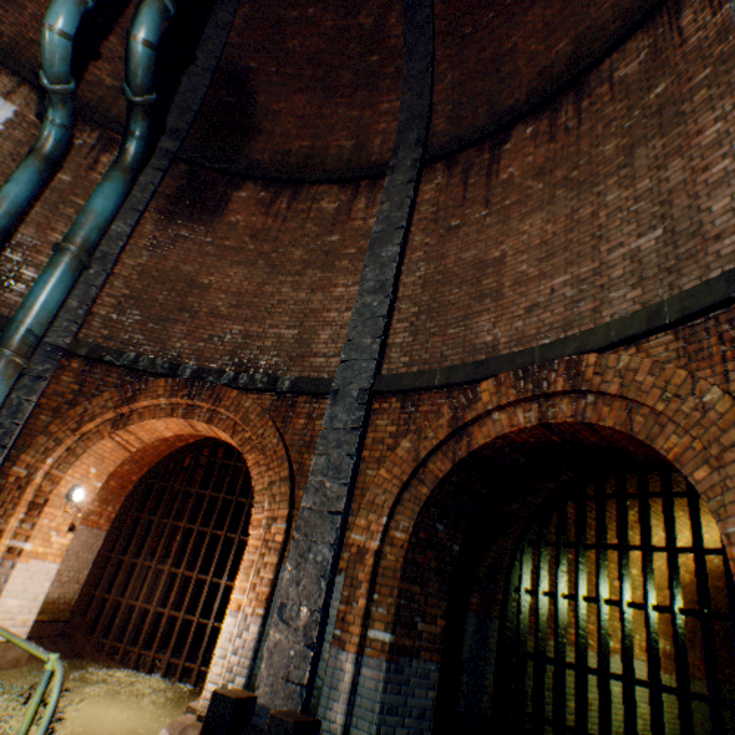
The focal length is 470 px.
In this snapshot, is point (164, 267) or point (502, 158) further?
point (164, 267)

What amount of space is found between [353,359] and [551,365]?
305cm

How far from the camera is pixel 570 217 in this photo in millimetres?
6232

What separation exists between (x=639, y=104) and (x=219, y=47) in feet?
31.2

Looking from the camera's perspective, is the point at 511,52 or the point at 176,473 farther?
the point at 176,473

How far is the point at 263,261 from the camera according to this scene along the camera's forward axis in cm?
930

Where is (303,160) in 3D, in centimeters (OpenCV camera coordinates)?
(-146, -464, 1058)

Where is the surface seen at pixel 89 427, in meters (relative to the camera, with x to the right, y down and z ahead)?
(-4.56, 0.98, 7.57)

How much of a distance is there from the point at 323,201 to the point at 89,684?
9.58 m

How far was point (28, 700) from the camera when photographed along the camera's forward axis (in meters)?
6.18

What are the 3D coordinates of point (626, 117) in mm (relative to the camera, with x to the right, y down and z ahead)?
(3302, -3196, 6178)

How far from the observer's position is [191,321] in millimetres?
8684

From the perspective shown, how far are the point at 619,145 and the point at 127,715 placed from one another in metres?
10.3

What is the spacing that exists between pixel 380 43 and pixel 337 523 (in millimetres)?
10641

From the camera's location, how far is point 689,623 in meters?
11.5

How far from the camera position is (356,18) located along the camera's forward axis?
11.1 meters

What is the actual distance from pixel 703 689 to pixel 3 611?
48.0 ft

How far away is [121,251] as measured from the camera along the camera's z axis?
8.99 metres

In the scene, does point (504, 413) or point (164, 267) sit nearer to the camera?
point (504, 413)

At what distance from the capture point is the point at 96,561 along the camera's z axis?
928 cm

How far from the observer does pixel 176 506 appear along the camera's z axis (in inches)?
384

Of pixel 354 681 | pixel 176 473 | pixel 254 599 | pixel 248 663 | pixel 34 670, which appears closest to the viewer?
pixel 354 681

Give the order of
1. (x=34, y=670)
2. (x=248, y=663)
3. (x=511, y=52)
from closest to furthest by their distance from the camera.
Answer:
(x=248, y=663) → (x=34, y=670) → (x=511, y=52)
